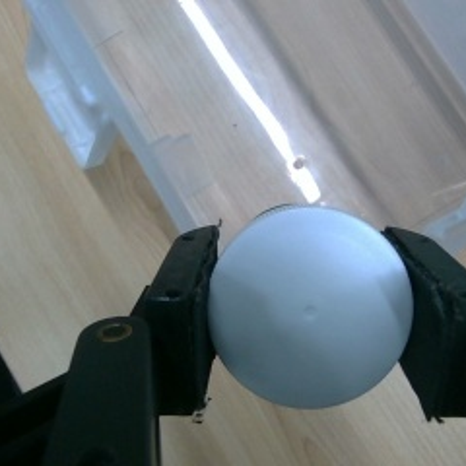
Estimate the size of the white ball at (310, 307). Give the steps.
Actual span ≈ 4.0 cm
Edge pixels: (210, 307), (412, 307)
Apparent span = 412 − 210 = 202 px
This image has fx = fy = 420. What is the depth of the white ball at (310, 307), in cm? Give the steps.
Depth = focal length × actual span / apparent span = 420 × 4.0 / 202 = 8.3 cm
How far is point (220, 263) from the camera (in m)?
0.084
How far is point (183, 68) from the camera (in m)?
0.278
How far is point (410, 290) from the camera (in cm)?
8.4
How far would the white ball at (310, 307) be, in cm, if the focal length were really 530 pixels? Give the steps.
Depth = focal length × actual span / apparent span = 530 × 4.0 / 202 = 10.5 cm
